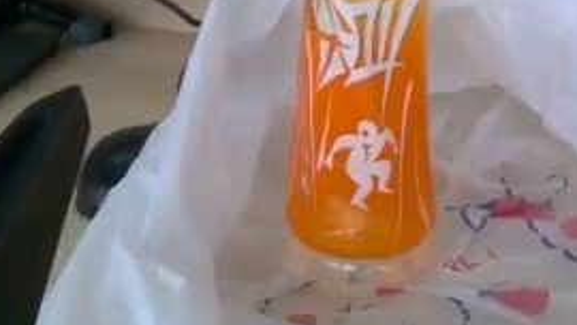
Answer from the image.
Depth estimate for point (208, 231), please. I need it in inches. 11.1
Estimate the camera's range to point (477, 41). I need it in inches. 13.9
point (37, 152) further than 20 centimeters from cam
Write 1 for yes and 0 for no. 0
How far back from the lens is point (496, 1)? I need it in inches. 13.2
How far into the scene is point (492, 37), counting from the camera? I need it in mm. 347
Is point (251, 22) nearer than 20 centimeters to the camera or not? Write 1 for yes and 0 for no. 0
